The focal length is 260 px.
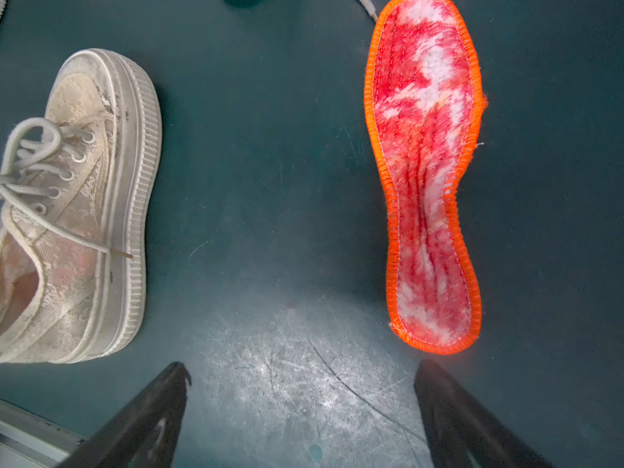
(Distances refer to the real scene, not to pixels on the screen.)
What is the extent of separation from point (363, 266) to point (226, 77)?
200mm

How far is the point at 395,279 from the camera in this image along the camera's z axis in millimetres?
180

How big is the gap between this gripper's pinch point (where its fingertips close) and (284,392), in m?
0.126

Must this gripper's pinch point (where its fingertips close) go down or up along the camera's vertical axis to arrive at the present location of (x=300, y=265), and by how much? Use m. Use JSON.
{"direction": "up", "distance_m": 0.027}

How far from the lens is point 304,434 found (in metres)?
0.197

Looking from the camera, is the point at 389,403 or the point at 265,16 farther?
the point at 265,16

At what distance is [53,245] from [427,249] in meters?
0.263

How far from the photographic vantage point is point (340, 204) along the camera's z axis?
0.206m

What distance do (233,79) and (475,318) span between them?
0.845ft

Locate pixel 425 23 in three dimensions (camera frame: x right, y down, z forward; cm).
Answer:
(8.2, -14.3, 19.6)

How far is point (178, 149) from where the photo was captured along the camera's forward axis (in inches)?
9.44

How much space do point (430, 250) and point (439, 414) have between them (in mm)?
108

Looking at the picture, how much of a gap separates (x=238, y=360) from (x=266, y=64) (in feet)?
0.776

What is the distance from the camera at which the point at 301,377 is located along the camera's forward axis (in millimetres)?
200

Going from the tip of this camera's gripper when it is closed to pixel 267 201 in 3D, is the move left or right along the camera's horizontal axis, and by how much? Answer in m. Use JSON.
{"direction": "left", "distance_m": 0.036}

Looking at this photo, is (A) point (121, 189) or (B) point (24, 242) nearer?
(B) point (24, 242)

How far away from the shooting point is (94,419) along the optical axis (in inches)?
9.17

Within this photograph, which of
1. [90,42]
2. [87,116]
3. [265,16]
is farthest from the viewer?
[90,42]

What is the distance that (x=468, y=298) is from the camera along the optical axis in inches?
6.82

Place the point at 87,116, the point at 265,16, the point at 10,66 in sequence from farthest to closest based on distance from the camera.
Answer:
1. the point at 10,66
2. the point at 265,16
3. the point at 87,116

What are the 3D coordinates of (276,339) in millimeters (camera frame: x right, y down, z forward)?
(-28, 77, 206)

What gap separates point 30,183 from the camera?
0.176 m

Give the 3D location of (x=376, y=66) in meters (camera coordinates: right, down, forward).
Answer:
(0.048, -0.118, 0.201)

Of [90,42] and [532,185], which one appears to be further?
[90,42]

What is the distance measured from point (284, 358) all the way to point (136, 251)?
15.5 centimetres

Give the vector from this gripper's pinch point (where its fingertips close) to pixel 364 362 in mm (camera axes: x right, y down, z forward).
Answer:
(39, 36, 98)

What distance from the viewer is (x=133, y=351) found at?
0.756ft
